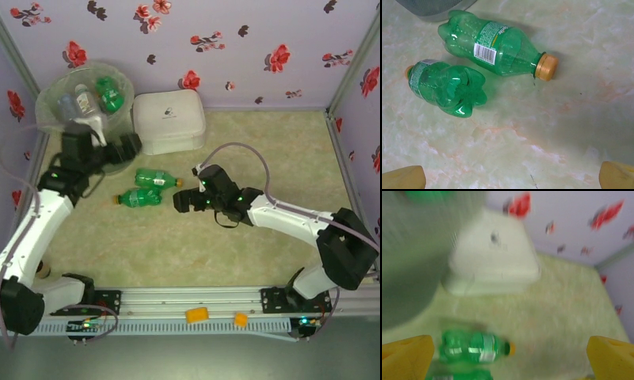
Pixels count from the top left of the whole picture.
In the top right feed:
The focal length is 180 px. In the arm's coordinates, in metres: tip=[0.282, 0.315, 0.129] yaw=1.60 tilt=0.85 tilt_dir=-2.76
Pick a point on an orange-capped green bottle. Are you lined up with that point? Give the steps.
Orange-capped green bottle: pixel (498, 45)
Going straight down, the gripper lands at: (549, 168)
Error right in the picture ~ -0.032 m
Error up in the picture ~ 0.130 m
Picture right, in the arm's axes = (cos(yaw), sin(yaw)) = (cos(1.60), sin(1.60)) = (-0.029, 1.000)
Picture up, in the arm's axes = (-sin(yaw), cos(yaw)) = (-1.000, -0.029)
Move = error right * picture right + error up * picture up = -0.032 * (-0.029, 1.000) + 0.130 * (-1.000, -0.029) = (-0.129, -0.036) m
Goal = tip + move = (0.282, 0.315) + (-0.129, -0.036) = (0.153, 0.279) m
Length of the move = sqrt((-0.129)**2 + (-0.036)**2) = 0.134 m
Lined up (within 0.02 m)? 0.134 >= 0.02, so no
